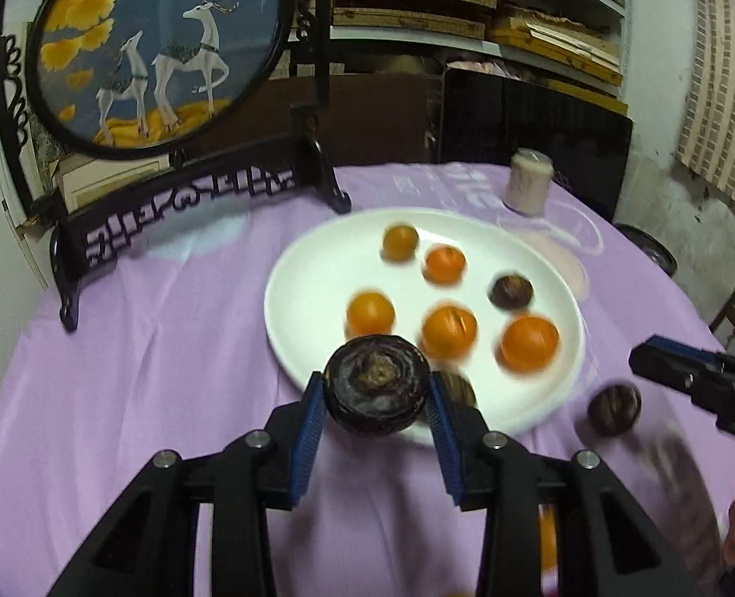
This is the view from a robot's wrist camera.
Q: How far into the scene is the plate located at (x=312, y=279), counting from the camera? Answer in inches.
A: 10.9 inches
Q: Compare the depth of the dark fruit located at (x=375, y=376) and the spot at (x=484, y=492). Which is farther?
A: the dark fruit located at (x=375, y=376)
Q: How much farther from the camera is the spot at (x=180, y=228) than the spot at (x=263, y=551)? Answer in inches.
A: 13.2 inches
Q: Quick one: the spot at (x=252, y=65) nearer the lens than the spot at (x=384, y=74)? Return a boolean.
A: true
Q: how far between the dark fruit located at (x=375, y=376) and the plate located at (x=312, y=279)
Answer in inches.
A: 7.0 inches
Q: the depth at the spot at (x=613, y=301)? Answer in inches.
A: 11.0 inches
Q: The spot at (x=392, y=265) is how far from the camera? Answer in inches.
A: 12.1 inches
